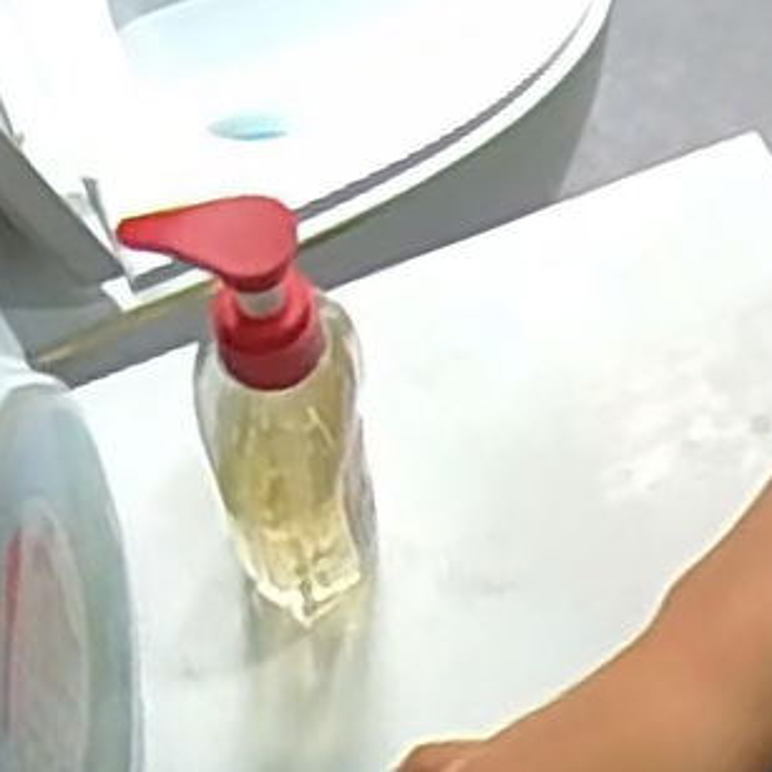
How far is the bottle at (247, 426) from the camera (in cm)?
45.5
